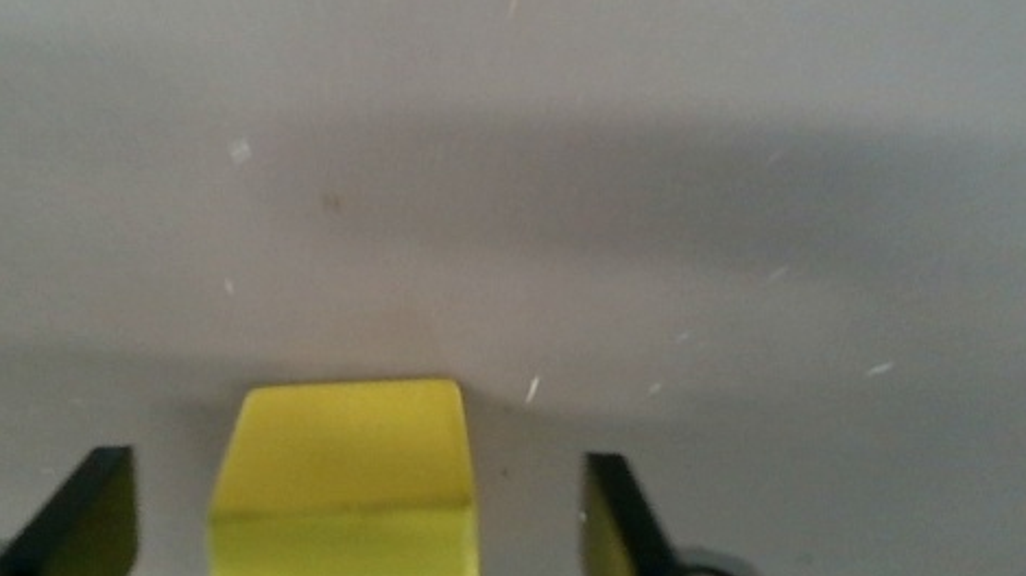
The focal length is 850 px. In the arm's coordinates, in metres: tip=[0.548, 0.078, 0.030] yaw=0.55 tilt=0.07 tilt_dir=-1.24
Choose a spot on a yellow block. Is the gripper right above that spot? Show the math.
Yellow block: pixel (348, 531)
Spot straight below the gripper: (366, 480)
Gap right in the picture ≈ -0.002 m
Gap up in the picture ≈ 0.002 m
Picture right, in the arm's axes = (cos(yaw), sin(yaw)) = (cos(0.55), sin(0.55)) = (0.853, 0.523)
Picture up, in the arm's axes = (-sin(yaw), cos(yaw)) = (-0.523, 0.853)
Move = gap right · picture right + gap up · picture up = -0.002 · (0.853, 0.523) + 0.002 · (-0.523, 0.853) = (-0.003, 0.001) m
New position = tip + move = (0.548, 0.078) + (-0.003, 0.001) = (0.545, 0.079) m
Length of the move = √((-0.003)² + 0.001²) = 0.003 m
Lined up (within 0.02 m)? 0.003 < 0.02, so yes
